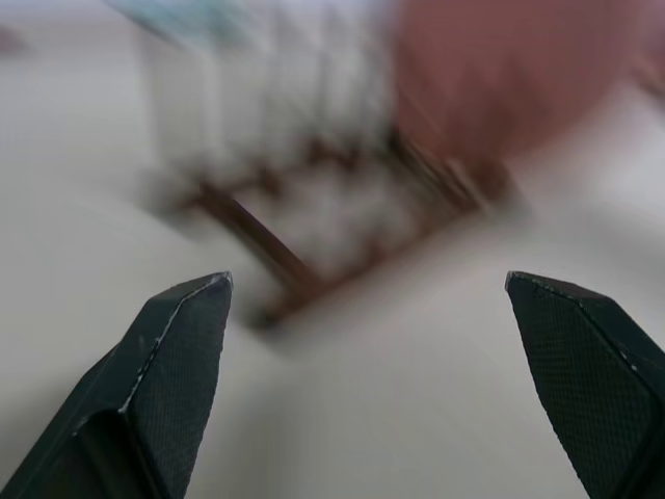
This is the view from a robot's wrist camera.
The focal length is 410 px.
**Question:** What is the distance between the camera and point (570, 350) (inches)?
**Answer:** 3.0 in

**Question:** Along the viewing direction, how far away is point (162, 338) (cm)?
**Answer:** 6.6 cm

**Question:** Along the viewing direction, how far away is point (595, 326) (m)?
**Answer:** 0.069 m

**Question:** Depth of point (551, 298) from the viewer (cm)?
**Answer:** 8.4 cm

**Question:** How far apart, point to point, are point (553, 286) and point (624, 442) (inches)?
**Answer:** 1.2 in

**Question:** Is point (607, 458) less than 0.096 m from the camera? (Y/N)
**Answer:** Y

